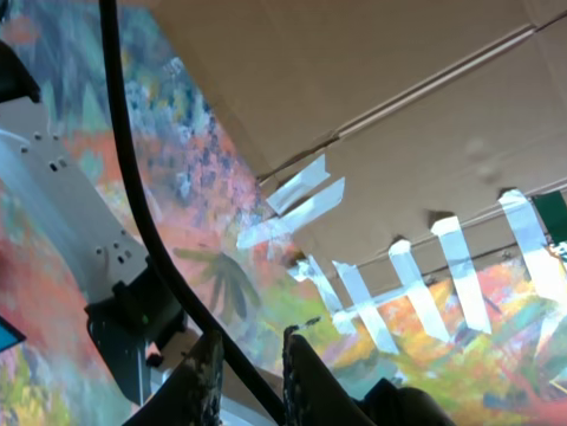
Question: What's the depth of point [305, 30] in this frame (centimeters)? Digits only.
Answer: 76.2

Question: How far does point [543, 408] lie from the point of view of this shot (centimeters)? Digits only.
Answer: 103.3

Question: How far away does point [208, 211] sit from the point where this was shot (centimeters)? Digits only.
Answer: 100.3

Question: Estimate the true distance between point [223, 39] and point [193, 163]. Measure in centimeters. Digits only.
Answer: 30.2

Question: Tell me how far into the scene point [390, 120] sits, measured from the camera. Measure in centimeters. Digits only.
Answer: 80.4

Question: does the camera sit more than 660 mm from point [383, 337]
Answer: yes

